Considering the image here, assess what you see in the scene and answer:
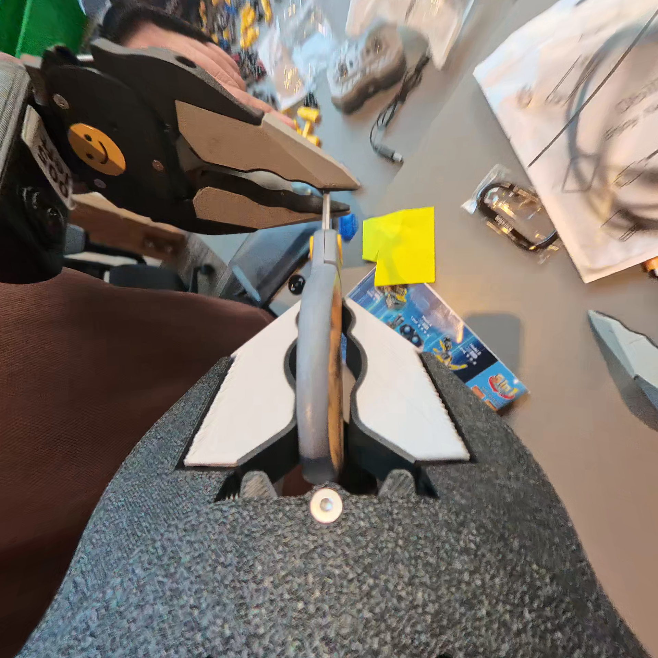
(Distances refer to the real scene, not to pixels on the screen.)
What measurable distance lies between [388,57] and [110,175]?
0.377 metres

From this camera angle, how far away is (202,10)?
52.6cm

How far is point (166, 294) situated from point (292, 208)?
0.561 feet

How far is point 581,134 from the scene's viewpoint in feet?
0.708

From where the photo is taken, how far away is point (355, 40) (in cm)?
39.6

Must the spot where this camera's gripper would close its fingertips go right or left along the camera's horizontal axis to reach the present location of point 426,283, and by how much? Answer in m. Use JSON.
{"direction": "right", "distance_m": 0.101}

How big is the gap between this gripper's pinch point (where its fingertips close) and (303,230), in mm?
318

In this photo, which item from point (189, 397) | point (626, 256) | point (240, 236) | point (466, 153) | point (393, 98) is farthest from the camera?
point (240, 236)

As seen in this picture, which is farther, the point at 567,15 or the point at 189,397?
the point at 567,15

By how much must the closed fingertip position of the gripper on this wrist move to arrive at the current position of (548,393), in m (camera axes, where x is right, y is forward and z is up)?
(0.193, 0.089, -0.070)

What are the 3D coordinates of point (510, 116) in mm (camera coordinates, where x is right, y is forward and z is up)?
(160, 242, 186)

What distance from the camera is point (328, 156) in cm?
15.8

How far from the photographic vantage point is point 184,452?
6.4 cm

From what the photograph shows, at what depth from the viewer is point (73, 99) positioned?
129 mm

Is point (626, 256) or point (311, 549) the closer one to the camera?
point (311, 549)

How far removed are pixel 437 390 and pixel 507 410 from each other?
0.226 meters

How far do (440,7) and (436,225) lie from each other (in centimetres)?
26.2

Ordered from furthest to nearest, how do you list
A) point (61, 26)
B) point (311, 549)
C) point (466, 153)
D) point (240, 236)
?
point (61, 26) → point (240, 236) → point (466, 153) → point (311, 549)

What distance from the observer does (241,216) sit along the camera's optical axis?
0.596 ft

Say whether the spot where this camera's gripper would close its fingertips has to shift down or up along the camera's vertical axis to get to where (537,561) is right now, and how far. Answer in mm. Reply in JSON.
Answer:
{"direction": "down", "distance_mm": 54}

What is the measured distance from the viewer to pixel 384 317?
0.995 ft

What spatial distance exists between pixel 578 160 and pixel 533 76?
0.082m

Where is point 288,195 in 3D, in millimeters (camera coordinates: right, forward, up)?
(-27, 179, 87)

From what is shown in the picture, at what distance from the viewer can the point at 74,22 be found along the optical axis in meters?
0.709

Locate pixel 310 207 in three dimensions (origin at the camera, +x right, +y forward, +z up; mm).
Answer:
(-12, 179, 79)

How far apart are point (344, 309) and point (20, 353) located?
0.594 ft

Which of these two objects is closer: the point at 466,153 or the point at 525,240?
the point at 525,240
